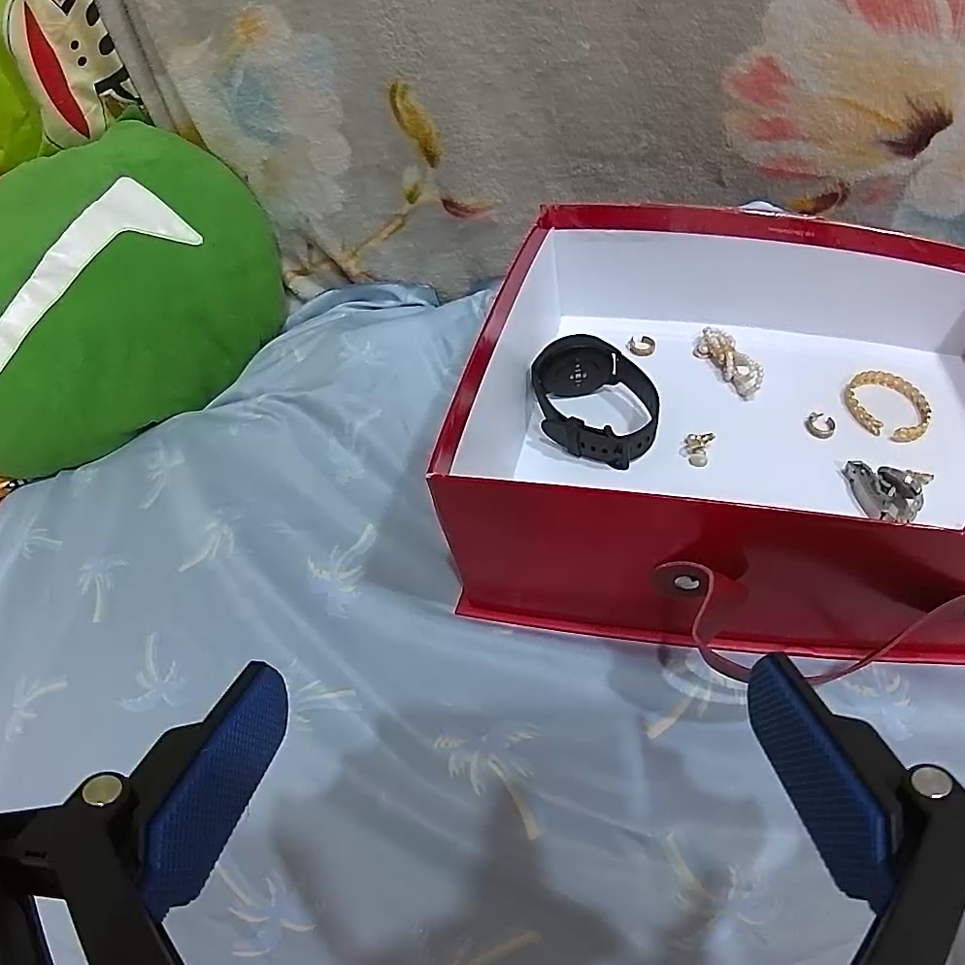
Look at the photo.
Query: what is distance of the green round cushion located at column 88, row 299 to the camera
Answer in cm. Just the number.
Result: 35.7
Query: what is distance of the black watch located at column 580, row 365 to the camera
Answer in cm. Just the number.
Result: 33.6
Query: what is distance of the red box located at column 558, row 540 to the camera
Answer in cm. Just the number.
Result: 21.7
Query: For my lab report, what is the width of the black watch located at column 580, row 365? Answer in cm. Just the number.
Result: 8.1
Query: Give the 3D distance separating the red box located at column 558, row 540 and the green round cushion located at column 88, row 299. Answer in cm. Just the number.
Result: 40.3
